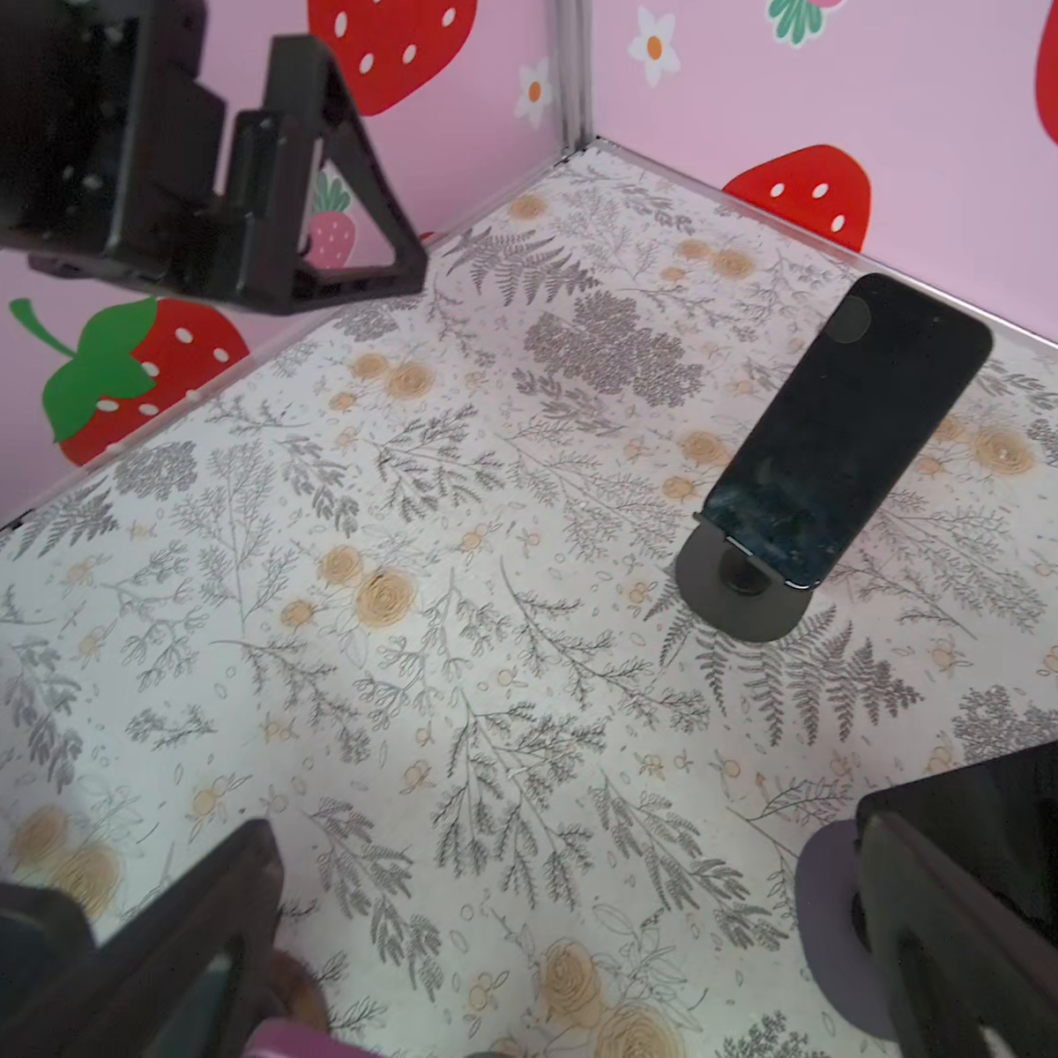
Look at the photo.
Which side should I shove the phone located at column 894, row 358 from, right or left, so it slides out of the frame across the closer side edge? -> left
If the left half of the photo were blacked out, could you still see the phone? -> yes
